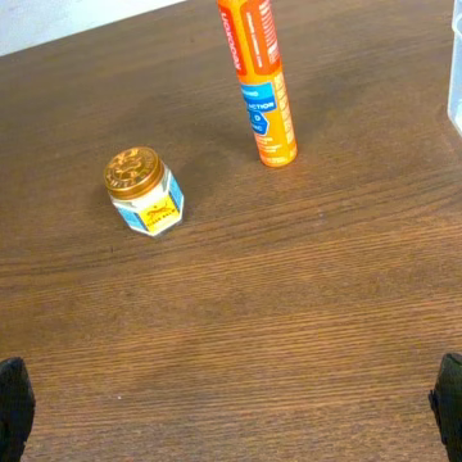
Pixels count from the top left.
Does the right half of the photo contain less or more of the jar than the left half?
Answer: less
Suppose the planner flips the frame vertically. Which side, right or left, holds the jar?
Answer: left
